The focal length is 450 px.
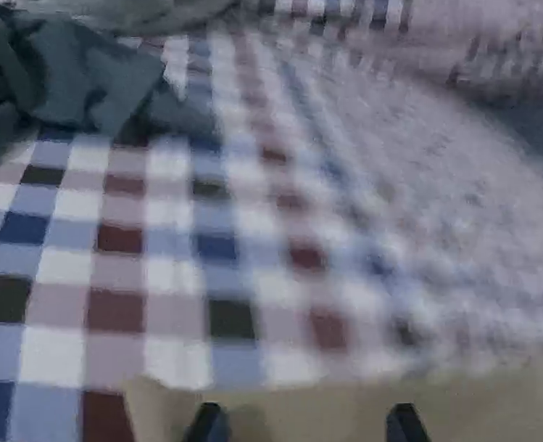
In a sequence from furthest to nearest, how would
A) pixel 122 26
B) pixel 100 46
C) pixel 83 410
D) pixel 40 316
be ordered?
1. pixel 122 26
2. pixel 100 46
3. pixel 40 316
4. pixel 83 410

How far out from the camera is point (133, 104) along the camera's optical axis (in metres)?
0.274

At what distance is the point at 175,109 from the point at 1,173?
0.121 metres

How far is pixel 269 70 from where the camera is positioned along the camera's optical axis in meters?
0.448

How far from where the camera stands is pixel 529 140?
2.492 ft

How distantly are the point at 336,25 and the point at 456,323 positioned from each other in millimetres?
558

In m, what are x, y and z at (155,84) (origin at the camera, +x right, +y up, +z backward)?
(-0.079, 0.095, -0.289)

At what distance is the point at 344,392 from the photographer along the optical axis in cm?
17.5

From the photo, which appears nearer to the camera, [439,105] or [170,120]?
[170,120]

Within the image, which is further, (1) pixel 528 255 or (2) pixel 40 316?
(1) pixel 528 255

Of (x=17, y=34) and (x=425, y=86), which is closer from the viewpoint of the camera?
(x=17, y=34)

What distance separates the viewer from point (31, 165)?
240 millimetres

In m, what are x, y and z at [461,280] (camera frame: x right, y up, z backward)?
(0.131, -0.038, -0.286)

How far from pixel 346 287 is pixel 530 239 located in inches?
10.76

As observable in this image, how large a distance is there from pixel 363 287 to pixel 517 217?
28.1 centimetres

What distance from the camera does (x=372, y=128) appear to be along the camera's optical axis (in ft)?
1.422

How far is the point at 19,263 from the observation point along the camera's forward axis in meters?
0.181

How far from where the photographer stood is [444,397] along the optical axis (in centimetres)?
18.7

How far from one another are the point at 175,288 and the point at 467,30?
74.3 centimetres

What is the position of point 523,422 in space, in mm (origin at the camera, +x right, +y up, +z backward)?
(131, -99, -186)

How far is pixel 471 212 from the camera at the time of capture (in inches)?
14.87

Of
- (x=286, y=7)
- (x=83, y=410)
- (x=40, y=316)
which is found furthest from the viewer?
(x=286, y=7)

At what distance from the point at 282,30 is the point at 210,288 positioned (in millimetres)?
523
